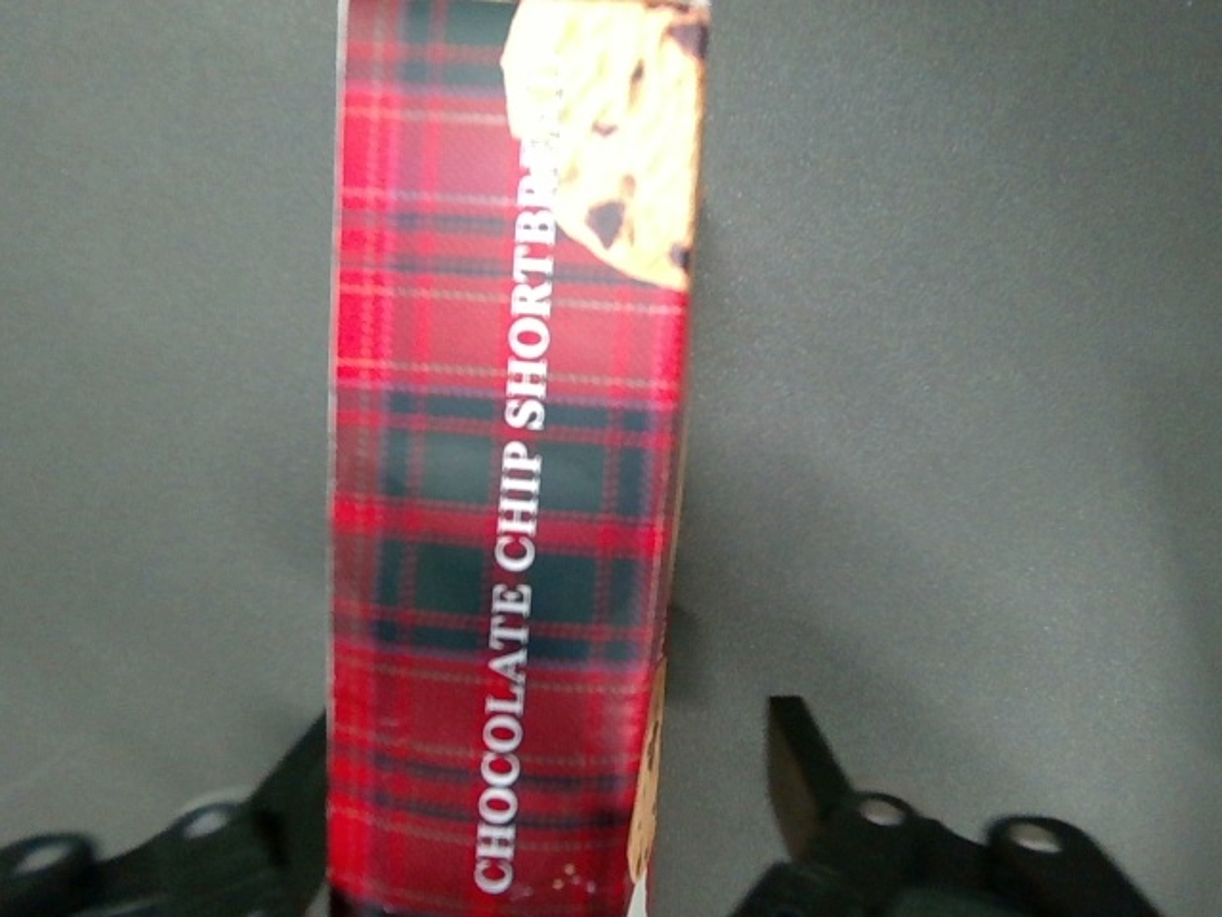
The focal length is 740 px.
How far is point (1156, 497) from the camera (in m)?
0.165
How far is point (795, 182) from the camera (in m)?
0.160
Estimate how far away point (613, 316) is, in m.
0.082
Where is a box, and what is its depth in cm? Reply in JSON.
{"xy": [506, 440], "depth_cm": 8.5}
